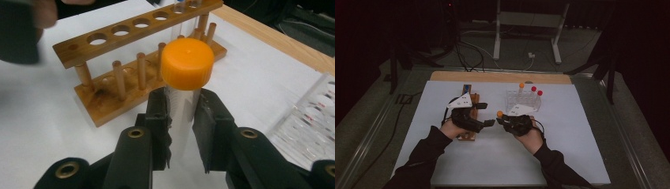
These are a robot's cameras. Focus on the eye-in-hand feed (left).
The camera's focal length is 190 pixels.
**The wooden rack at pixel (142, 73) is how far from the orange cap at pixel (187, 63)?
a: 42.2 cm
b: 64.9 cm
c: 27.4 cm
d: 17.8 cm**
d: 17.8 cm

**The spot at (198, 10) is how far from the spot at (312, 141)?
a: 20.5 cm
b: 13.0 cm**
a: 20.5 cm

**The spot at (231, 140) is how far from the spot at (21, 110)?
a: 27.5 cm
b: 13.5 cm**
a: 27.5 cm

